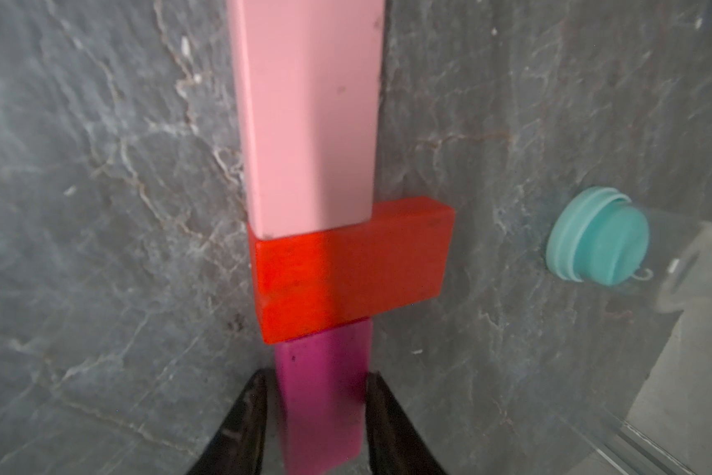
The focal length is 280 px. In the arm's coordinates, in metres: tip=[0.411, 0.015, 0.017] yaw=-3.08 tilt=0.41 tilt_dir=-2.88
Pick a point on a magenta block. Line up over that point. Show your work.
Magenta block: pixel (324, 408)
Where the gripper would land: (321, 386)
Error right in the image ≈ -0.002 m
Error up in the image ≈ 0.001 m
Image right, in the arm's axes = (cos(yaw), sin(yaw)) = (cos(-3.08), sin(-3.08)) = (-0.998, -0.062)
Image up, in the arm's axes = (-sin(yaw), cos(yaw)) = (0.062, -0.998)
Move = error right * image right + error up * image up = -0.002 * (-0.998, -0.062) + 0.001 * (0.062, -0.998) = (0.002, -0.001) m
New position = tip + move = (0.411, 0.015) + (0.002, -0.001) = (0.413, 0.014) m
Distance to move = sqrt(0.002^2 + (-0.001)^2) = 0.002 m
Lined up to begin with (within 0.02 m)? 0.002 < 0.02, so yes
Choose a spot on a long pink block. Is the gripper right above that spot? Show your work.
Long pink block: pixel (311, 106)
Where the gripper would land: (321, 386)
Error right in the image ≈ -0.005 m
Error up in the image ≈ 0.082 m
Image right, in the arm's axes = (cos(yaw), sin(yaw)) = (cos(-3.08), sin(-3.08)) = (-0.998, -0.062)
Image up, in the arm's axes = (-sin(yaw), cos(yaw)) = (0.062, -0.998)
Move = error right * image right + error up * image up = -0.005 * (-0.998, -0.062) + 0.082 * (0.062, -0.998) = (0.010, -0.082) m
New position = tip + move = (0.411, 0.015) + (0.010, -0.082) = (0.421, -0.067) m
Distance to move = sqrt(0.010^2 + (-0.082)^2) = 0.083 m
Lined up (within 0.02 m)? 0.083 >= 0.02, so no
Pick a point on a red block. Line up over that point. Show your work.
Red block: pixel (349, 275)
Where the gripper would land: (321, 386)
Error right in the image ≈ 0.005 m
Error up in the image ≈ 0.045 m
Image right, in the arm's axes = (cos(yaw), sin(yaw)) = (cos(-3.08), sin(-3.08)) = (-0.998, -0.062)
Image up, in the arm's axes = (-sin(yaw), cos(yaw)) = (0.062, -0.998)
Move = error right * image right + error up * image up = 0.005 * (-0.998, -0.062) + 0.045 * (0.062, -0.998) = (-0.002, -0.045) m
New position = tip + move = (0.411, 0.015) + (-0.002, -0.045) = (0.409, -0.030) m
Distance to move = sqrt((-0.002)^2 + (-0.045)^2) = 0.045 m
Lined up to begin with (within 0.02 m)? 0.045 >= 0.02, so no
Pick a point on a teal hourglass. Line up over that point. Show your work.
Teal hourglass: pixel (599, 244)
Where the gripper would land: (321, 386)
Error right in the image ≈ 0.122 m
Error up in the image ≈ 0.033 m
Image right, in the arm's axes = (cos(yaw), sin(yaw)) = (cos(-3.08), sin(-3.08)) = (-0.998, -0.062)
Image up, in the arm's axes = (-sin(yaw), cos(yaw)) = (0.062, -0.998)
Move = error right * image right + error up * image up = 0.122 * (-0.998, -0.062) + 0.033 * (0.062, -0.998) = (-0.120, -0.040) m
New position = tip + move = (0.411, 0.015) + (-0.120, -0.040) = (0.291, -0.025) m
Distance to move = sqrt((-0.120)^2 + (-0.040)^2) = 0.126 m
Lined up to begin with (within 0.02 m)? 0.126 >= 0.02, so no
